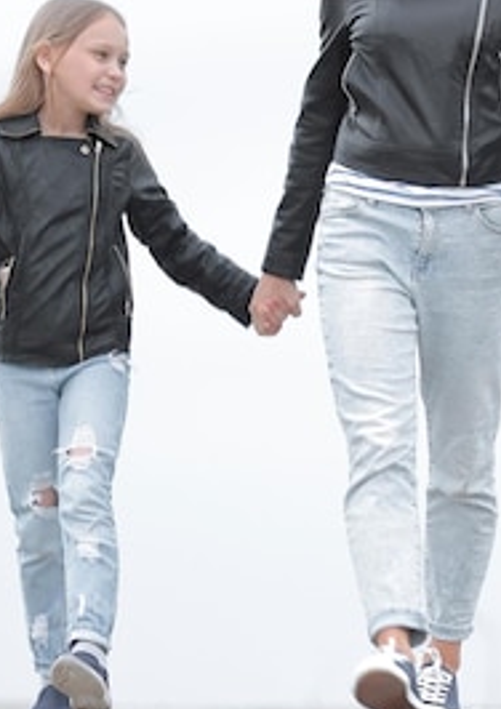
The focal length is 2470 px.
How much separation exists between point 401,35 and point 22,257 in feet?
5.23

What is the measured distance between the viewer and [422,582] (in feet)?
18.4

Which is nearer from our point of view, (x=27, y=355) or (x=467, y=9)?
(x=467, y=9)

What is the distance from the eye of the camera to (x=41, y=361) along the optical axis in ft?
22.5

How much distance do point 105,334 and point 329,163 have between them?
106 centimetres

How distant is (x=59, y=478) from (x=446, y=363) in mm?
1333

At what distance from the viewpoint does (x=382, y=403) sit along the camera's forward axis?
5.69m

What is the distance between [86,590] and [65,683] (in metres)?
0.25

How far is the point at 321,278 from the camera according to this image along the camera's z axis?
19.1ft

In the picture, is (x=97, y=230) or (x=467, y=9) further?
(x=97, y=230)

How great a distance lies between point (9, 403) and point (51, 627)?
0.65 m

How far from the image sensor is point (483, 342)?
5.89 metres

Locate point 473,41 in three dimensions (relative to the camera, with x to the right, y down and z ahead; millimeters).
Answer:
(518, -729, 5733)

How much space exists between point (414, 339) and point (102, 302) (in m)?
1.35

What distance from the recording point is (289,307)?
6.59 metres

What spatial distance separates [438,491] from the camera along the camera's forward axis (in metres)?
6.14

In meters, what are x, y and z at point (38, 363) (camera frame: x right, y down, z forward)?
(-0.59, 0.03, 6.88)

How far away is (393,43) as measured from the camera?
5.75 m

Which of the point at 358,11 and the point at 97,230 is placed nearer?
the point at 358,11

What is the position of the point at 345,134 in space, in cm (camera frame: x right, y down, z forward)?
(23, -52, 587)

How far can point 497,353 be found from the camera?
19.5 ft
